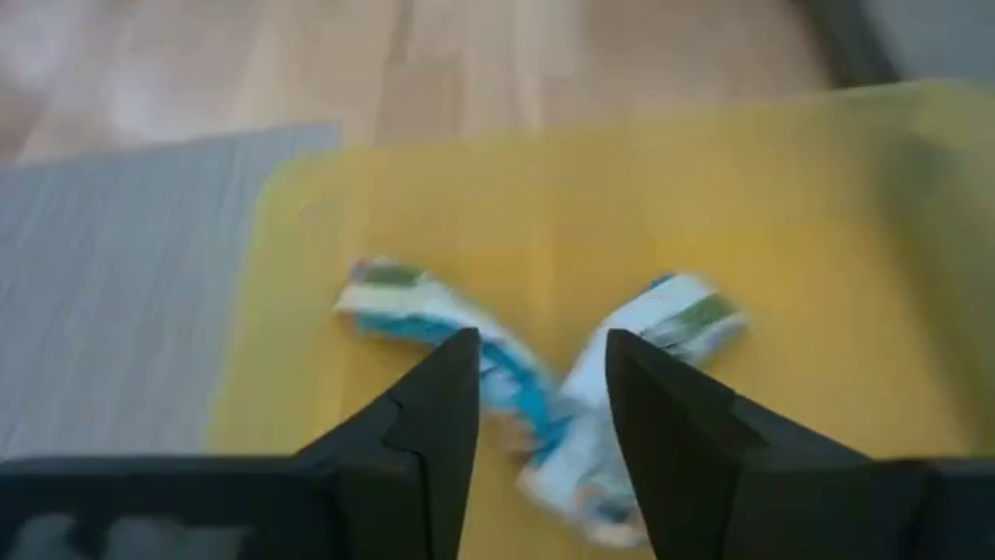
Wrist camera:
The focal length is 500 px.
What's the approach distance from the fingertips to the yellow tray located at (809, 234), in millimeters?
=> 111
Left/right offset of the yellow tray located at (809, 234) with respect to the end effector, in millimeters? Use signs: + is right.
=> 123
